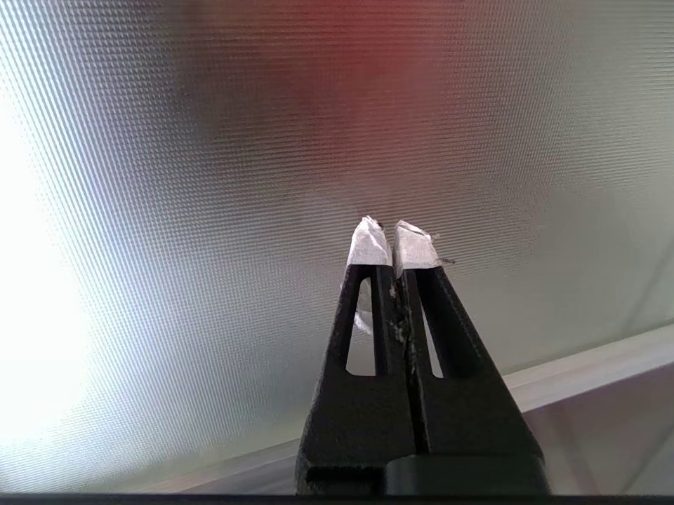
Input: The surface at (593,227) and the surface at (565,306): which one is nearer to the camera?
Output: the surface at (593,227)
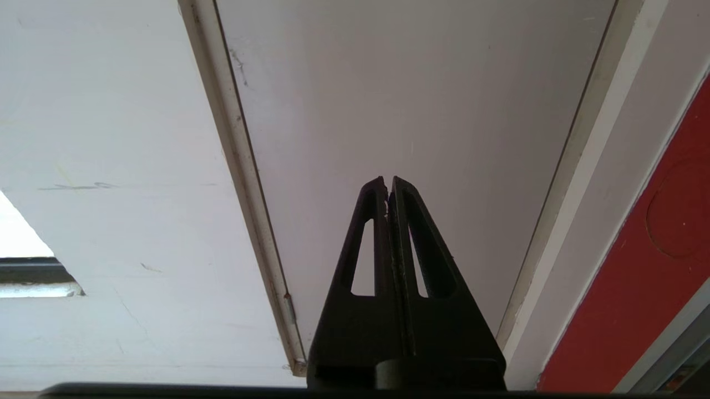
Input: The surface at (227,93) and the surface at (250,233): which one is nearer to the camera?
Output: the surface at (227,93)
